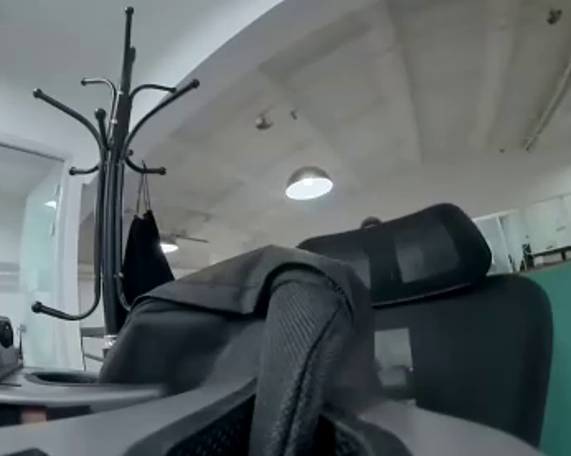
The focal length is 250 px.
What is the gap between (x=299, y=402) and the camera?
0.236ft

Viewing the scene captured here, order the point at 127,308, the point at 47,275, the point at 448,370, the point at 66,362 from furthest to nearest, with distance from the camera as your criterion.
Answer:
1. the point at 47,275
2. the point at 66,362
3. the point at 127,308
4. the point at 448,370

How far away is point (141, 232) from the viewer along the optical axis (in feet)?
1.46

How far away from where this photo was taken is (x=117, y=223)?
1.394ft

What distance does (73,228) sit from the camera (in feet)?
5.04

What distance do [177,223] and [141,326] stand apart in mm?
5078

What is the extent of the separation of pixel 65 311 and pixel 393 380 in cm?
199.4

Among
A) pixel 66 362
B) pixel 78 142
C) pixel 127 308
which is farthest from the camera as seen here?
pixel 78 142

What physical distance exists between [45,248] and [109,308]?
1923 millimetres

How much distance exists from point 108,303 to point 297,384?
0.45 metres

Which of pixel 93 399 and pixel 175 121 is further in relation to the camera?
pixel 175 121

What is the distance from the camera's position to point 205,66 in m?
1.08

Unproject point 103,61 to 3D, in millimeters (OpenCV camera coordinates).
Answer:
(-1623, -1567, 1758)

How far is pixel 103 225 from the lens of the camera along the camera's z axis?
41.0 cm

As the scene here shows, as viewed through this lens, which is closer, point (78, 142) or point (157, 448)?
point (157, 448)

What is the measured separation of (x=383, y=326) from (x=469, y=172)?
5.00 meters

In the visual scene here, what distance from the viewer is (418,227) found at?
42.0cm

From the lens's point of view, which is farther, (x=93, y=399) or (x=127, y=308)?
(x=127, y=308)

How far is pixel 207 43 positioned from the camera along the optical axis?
110.9 cm

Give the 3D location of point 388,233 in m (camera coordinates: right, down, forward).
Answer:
(0.198, 0.009, 0.461)

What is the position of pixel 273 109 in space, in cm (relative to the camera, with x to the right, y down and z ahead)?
(-14.1, -144.7, 293.1)

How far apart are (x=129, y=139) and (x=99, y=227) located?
205 millimetres

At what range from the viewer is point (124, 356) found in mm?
122
